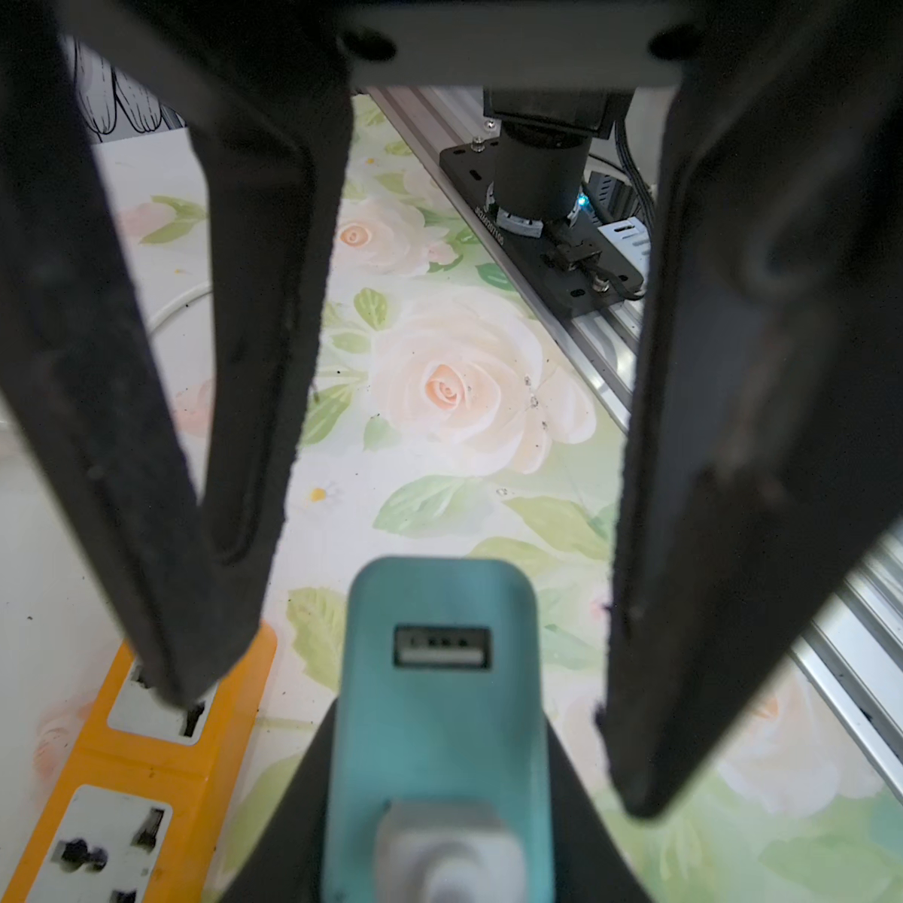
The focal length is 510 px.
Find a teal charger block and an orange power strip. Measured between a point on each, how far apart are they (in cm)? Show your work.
Teal charger block: pixel (479, 744), depth ≈ 6.4 cm
Orange power strip: pixel (129, 773), depth ≈ 17.1 cm
Difference across the image ≈ 13.0 cm
Depth difference = 17.1 - 6.4 = 10.7 cm
Distance = sqrt(difference across the image^2 + depth difference^2) = sqrt(13.0^2 + 10.7^2) = 16.8 cm
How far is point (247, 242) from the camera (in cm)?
7.6
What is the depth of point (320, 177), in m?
0.078
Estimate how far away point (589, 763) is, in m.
0.203
